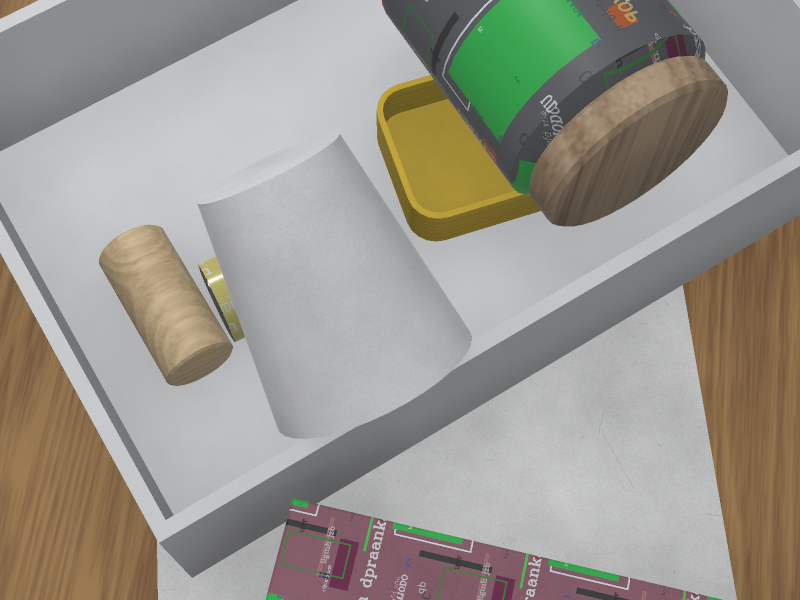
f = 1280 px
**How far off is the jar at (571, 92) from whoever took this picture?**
The jar at (571, 92) sits about 426 millimeters away.

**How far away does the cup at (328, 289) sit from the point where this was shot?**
The depth is 395 millimeters.

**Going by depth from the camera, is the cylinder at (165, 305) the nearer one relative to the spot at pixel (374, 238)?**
No

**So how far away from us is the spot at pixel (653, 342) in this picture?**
506 millimeters.

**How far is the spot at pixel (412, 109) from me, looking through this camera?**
I'd estimate 534 millimeters.

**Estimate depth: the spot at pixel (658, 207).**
The depth is 523 millimeters.

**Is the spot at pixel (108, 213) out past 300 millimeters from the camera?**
Yes

